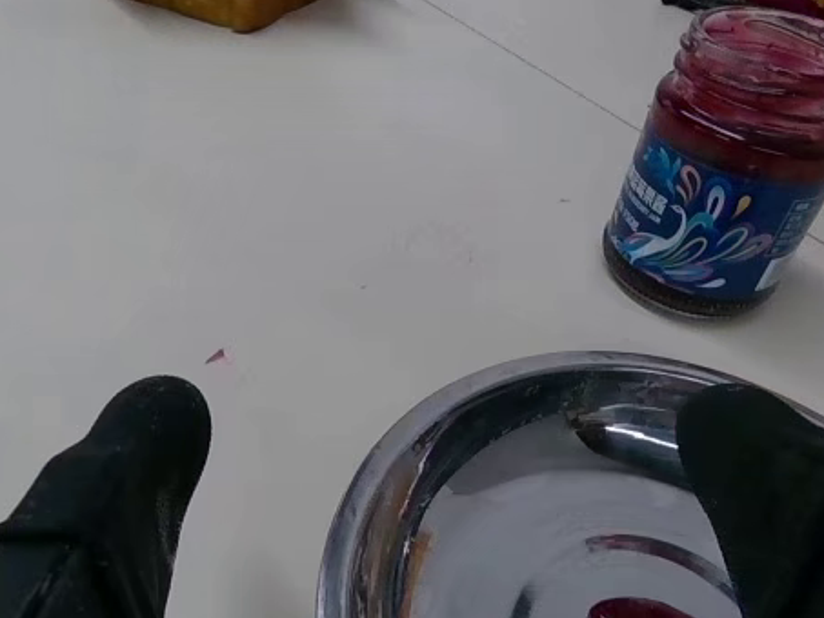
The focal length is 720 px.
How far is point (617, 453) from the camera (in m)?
0.182
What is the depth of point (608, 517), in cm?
17.3
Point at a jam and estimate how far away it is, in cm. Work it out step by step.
Pixel: (752, 131)
Endpoints: (675, 309), (800, 17)
Size in the image = sqrt((800 - 675)^2 + (309 - 17)^2) = 318 px
Actual size ≈ 9.3 cm
Distance = focal length * actual size / size in the image = 720 * 9.3 / 318 = 21.1 cm
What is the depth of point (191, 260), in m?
0.232
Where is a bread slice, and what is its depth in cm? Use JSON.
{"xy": [239, 2], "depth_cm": 36.1}
